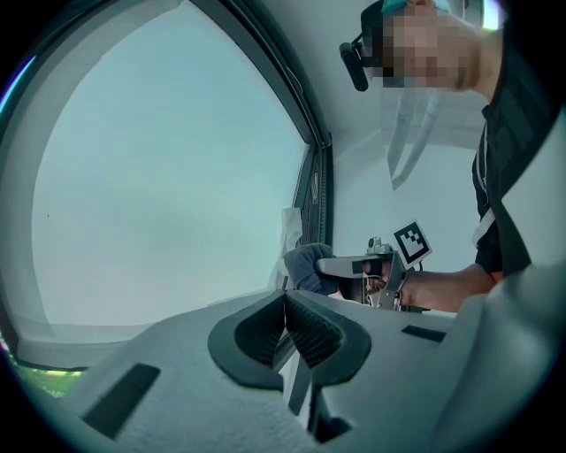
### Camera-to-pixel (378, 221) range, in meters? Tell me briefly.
0.467 m, roughly.

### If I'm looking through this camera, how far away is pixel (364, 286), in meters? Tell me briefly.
0.203 m from the camera.

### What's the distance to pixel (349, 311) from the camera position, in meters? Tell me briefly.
Pixel (349, 311) sits about 0.068 m away.

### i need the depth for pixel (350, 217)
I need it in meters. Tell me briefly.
About 0.531 m from the camera.

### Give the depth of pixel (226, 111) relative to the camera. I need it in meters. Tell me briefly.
It's 0.248 m away.

